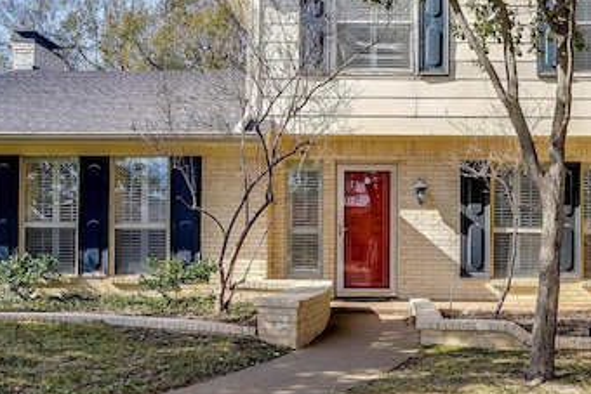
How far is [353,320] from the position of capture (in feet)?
30.5

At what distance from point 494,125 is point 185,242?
5.31 metres

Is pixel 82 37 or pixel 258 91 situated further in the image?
pixel 82 37

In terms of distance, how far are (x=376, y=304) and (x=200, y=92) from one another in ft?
16.4

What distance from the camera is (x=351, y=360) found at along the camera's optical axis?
6.80 meters

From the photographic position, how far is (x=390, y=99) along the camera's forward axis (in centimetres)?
1002

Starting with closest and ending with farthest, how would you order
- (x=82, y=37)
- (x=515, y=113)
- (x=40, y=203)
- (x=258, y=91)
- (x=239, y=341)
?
(x=515, y=113) → (x=239, y=341) → (x=258, y=91) → (x=40, y=203) → (x=82, y=37)

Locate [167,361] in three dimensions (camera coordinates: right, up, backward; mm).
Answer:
(-1223, -1611, -6497)

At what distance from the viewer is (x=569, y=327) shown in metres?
7.87

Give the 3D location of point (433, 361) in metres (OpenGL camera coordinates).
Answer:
(1.43, -1.71, -6.57)

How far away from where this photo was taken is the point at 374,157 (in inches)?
421

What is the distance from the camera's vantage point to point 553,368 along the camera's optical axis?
5.65 m

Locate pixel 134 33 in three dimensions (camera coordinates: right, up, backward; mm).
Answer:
(-5405, 5569, -23624)

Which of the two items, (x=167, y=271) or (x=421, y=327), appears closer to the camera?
(x=421, y=327)

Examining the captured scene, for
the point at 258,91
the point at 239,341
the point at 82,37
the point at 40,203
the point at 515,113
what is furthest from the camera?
the point at 82,37

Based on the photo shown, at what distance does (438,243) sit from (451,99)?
2337 millimetres

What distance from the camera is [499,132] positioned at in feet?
32.0

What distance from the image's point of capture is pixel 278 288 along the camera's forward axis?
10.3 m

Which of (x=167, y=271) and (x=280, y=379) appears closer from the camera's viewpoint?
(x=280, y=379)

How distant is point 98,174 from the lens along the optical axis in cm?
1133

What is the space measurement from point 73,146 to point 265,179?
3.22 m

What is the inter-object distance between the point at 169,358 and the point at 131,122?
544 cm

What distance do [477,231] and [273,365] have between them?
5.07 metres
